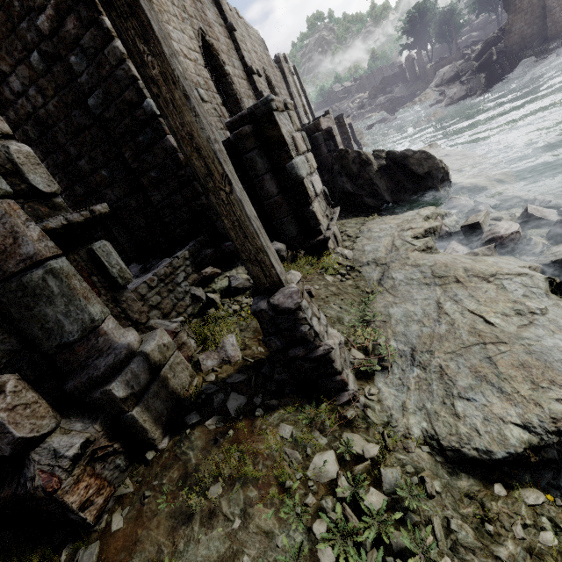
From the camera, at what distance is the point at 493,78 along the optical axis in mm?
29406

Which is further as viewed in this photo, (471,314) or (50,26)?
(50,26)

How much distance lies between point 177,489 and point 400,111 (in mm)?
44427

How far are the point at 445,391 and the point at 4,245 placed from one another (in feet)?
14.3

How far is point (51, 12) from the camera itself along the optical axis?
5.29m

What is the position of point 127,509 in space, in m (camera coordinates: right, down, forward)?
(-1.31, 1.95, 2.40)

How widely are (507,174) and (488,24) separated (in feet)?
264

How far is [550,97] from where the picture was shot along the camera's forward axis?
18.6 meters

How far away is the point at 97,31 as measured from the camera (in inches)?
208

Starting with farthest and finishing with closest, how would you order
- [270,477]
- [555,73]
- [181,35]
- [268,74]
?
[555,73], [268,74], [181,35], [270,477]

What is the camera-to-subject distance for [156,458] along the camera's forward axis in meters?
2.76

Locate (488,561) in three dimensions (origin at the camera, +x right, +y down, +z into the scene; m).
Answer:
(1.39, 1.87, 1.88)

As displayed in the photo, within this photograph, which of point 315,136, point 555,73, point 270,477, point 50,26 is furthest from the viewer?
point 555,73

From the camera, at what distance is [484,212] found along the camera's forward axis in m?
6.51

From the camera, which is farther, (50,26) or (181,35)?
(181,35)

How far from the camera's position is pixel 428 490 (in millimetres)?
2252

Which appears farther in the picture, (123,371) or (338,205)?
(338,205)

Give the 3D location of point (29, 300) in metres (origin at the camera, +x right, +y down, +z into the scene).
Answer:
(-2.19, 0.17, 2.44)

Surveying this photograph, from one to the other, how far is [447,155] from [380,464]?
540 inches

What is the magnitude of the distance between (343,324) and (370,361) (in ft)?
2.86

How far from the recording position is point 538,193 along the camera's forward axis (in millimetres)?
7973

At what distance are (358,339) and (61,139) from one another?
832 centimetres

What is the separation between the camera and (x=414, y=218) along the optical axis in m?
7.35
